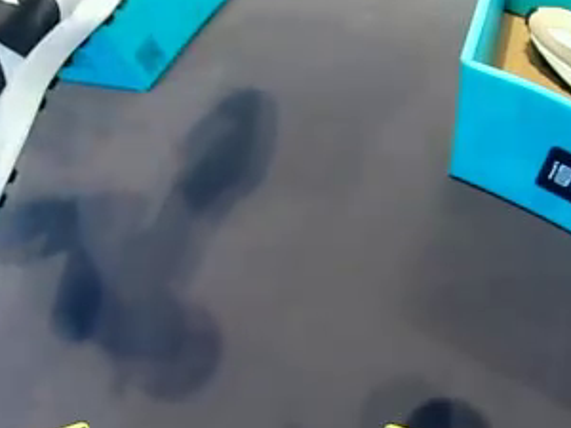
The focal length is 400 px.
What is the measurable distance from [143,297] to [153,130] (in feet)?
0.731

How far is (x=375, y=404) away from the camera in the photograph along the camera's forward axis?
0.936ft

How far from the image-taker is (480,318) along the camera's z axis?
0.965ft

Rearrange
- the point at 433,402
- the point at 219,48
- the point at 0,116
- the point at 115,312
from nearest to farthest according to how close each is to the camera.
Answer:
the point at 0,116, the point at 433,402, the point at 115,312, the point at 219,48

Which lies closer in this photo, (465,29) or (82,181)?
(465,29)

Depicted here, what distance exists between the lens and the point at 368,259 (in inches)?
13.44

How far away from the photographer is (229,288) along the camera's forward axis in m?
0.363

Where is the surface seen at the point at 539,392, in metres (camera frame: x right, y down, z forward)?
(0.212, 0.130, 0.253)

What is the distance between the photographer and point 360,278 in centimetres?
33.6

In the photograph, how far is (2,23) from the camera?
6.89 inches

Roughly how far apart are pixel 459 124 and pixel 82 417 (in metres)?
0.450

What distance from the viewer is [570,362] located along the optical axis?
25.6cm

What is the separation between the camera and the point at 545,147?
0.247 metres

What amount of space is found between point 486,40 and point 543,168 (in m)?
0.115

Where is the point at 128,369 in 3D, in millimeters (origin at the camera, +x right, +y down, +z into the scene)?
(-155, 151, 351)

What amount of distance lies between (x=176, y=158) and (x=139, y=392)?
0.866 feet

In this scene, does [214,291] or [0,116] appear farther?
[214,291]

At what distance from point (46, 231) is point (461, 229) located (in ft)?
1.624

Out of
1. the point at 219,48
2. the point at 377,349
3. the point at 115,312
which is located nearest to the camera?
the point at 377,349

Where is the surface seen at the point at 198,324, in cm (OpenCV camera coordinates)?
(-8.0, 10.2, 35.4)

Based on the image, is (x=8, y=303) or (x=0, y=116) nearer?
(x=0, y=116)

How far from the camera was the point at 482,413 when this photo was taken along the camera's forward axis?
25.9 centimetres

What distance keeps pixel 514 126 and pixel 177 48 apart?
0.468m
